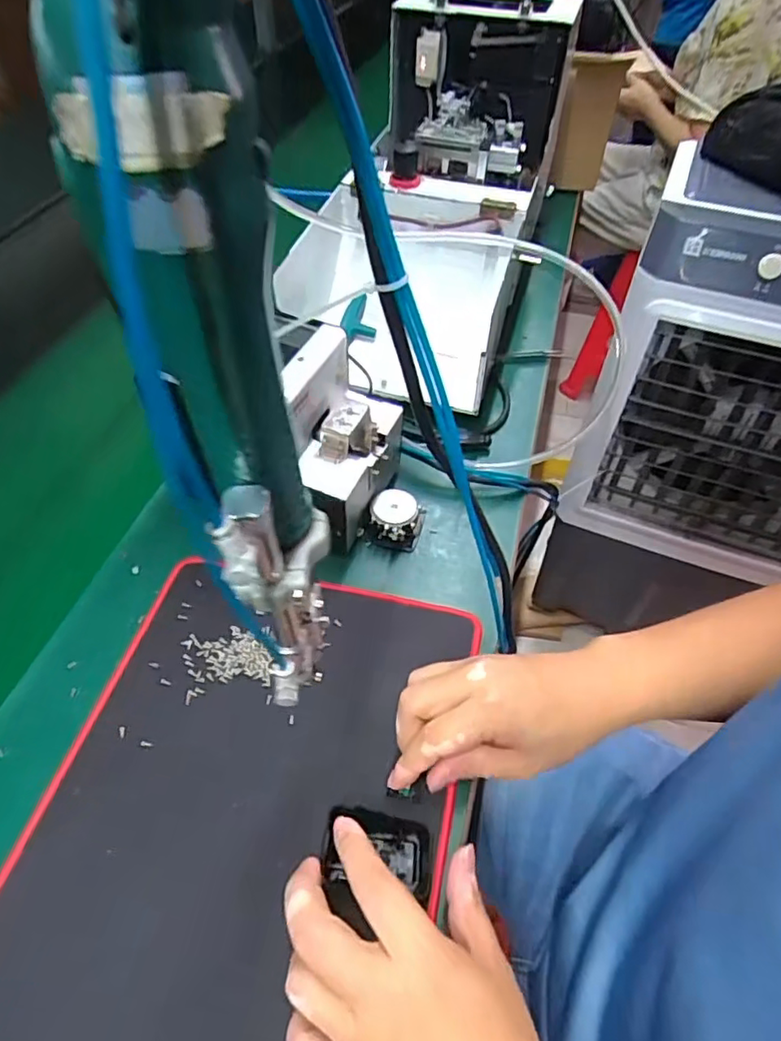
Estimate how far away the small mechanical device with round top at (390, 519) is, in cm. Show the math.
Edge pixels: (402, 489), (388, 548)
True span ~ 5.6 cm
Span in the image = sqrt((402 - 388)**2 + (548 - 489)**2) = 61 px
Focal length ~ 590 px
Depth = focal length * true span / span in the image = 590 * 5.6 / 61 = 54.2 cm
